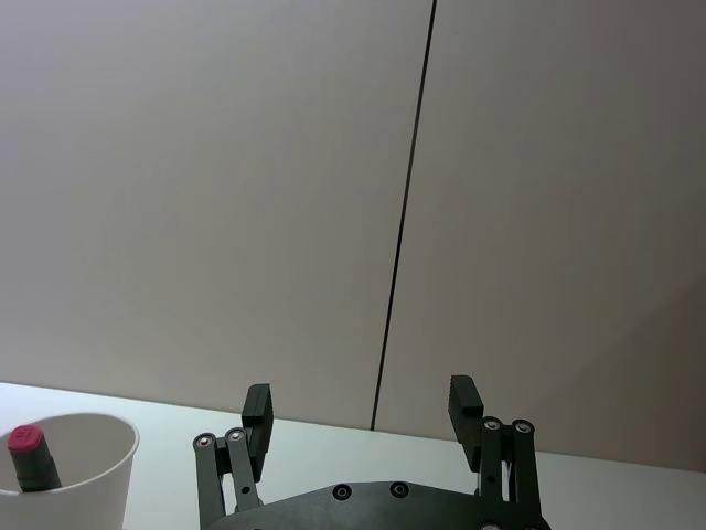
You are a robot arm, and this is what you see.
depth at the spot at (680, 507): 47.4 centimetres
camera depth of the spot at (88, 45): 46.4 centimetres
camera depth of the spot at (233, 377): 54.1 centimetres
